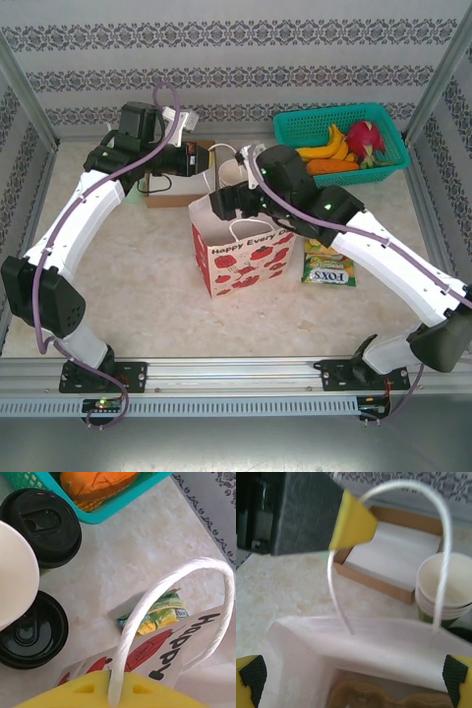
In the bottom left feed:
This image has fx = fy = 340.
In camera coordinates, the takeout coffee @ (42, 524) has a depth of 32.5 cm.
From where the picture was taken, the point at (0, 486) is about 45.4 cm away.
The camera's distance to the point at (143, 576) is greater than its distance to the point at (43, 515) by 22.1 cm.
